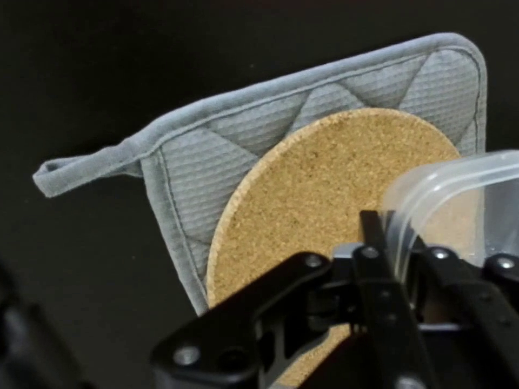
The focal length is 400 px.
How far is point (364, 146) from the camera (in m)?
0.213
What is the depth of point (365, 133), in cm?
21.1
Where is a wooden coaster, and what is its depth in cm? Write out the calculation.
Pixel: (320, 179)
Edges: (206, 282), (412, 115)
Apparent size = √((412 - 206)² + (282 - 115)²) = 265 px
Real size ≈ 14.2 cm
Depth = focal length · real size / apparent size = 400 · 14.2 / 265 = 21.4 cm
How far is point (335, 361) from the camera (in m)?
0.086
